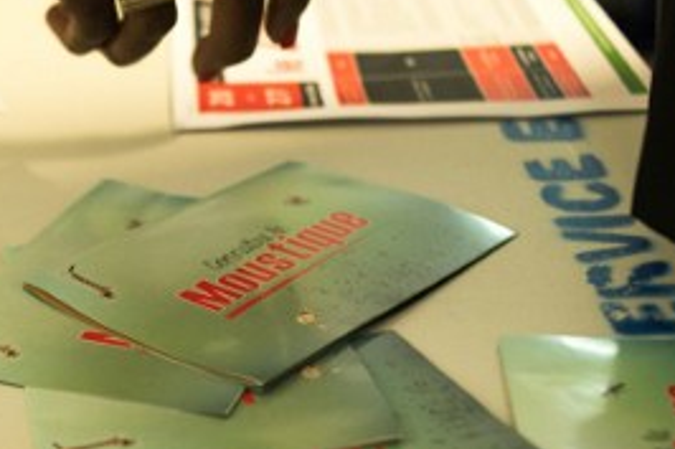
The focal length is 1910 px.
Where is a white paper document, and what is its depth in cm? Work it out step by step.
Position in the image: (422, 34)
Edges: (173, 54), (610, 24)
Apparent span = √((610 − 173)² + (54 − 24)²) = 438 px
Actual span ≈ 20.7 cm
Depth = focal length × actual span ÷ apparent span = 1910 × 20.7 ÷ 438 = 90.3 cm
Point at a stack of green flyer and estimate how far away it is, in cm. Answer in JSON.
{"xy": [270, 331], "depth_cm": 66.1}
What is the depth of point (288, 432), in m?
0.619
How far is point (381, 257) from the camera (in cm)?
70.4
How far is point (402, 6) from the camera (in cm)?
94.6
